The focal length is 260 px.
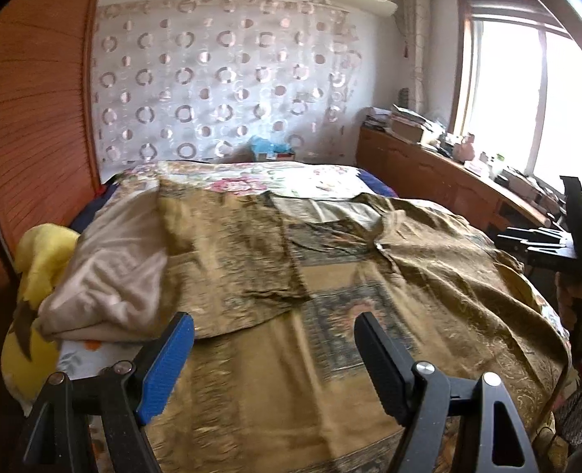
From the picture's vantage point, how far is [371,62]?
1894 mm

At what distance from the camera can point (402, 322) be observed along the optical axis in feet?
0.735

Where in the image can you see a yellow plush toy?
(40,272)

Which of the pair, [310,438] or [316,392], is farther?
[316,392]

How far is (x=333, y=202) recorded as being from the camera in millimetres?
438

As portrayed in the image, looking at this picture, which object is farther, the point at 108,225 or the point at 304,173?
the point at 304,173

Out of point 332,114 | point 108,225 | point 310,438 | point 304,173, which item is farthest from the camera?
point 332,114

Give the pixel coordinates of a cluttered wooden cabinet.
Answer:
[446,172]

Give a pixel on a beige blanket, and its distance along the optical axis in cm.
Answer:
(115, 272), 19.6 cm

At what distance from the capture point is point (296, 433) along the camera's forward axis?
13.0cm

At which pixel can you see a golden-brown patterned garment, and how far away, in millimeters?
[280,288], 245 millimeters

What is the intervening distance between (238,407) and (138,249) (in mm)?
180

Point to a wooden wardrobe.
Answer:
(32, 118)

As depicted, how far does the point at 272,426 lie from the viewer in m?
0.134

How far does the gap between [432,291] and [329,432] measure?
0.676ft

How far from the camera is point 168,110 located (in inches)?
65.33

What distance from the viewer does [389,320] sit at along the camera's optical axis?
22.5 centimetres

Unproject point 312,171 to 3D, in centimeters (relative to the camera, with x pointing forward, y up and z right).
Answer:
(144.3, 37.5, 12.3)

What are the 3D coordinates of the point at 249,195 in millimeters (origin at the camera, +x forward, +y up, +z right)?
(408, 67, -67)

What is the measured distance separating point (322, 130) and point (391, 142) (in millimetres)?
613

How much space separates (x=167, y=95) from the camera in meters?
1.591

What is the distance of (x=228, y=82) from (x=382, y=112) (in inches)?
52.08
